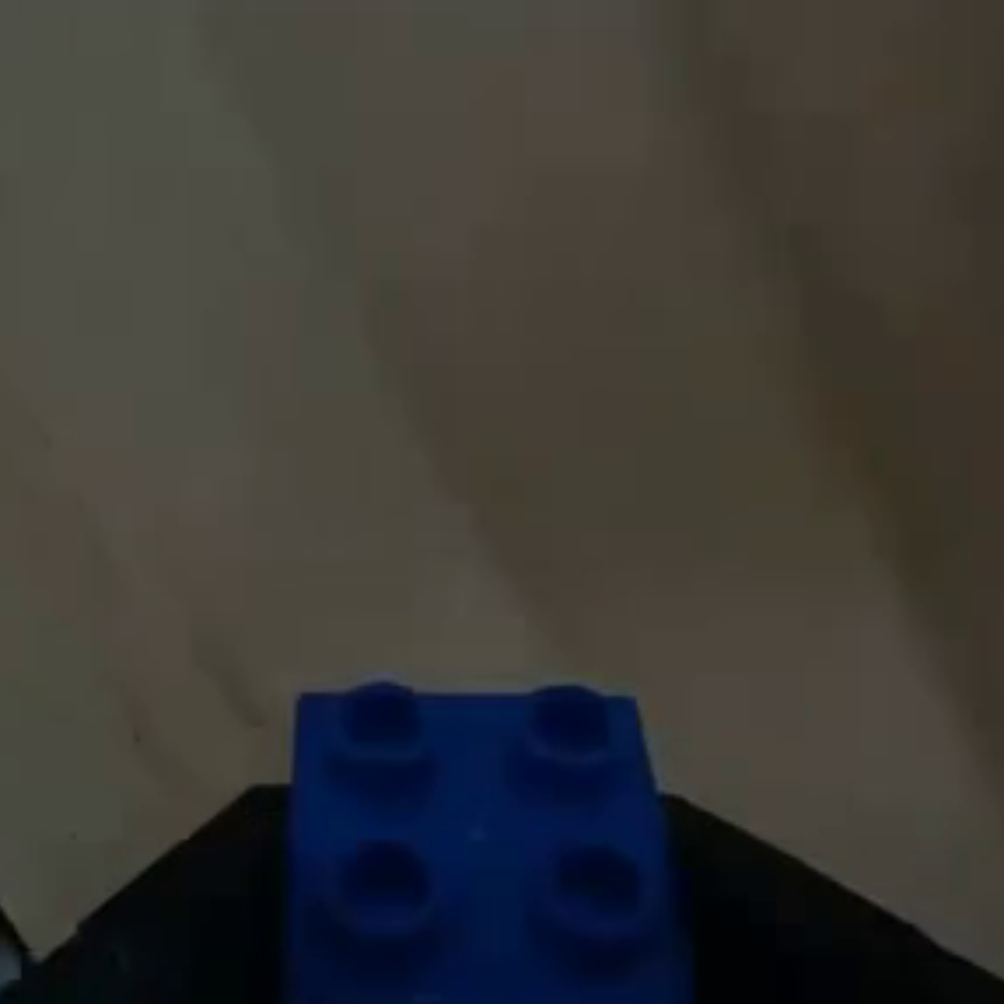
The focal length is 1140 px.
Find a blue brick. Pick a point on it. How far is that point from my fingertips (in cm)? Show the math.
Where the fingertips would meet: at (477, 829), depth ≈ 10.9 cm
Blue brick: at (484, 925), depth ≈ 8.2 cm
Ahead = object depth - fingertip depth = 8.2 - 10.9 = -2.7 cm
Right of the fingertips ≈ -0.2 cm
Down from the fingertips ≈ 0.2 cm
Distance = sqrt(ahead^2 + right^2 + down^2) = sqrt((-2.7)^2 + (-0.2)^2 + 0.2^2) = 2.7 cm
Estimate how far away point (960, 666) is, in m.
0.145
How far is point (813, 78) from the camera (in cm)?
12.5
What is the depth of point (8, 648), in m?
0.171
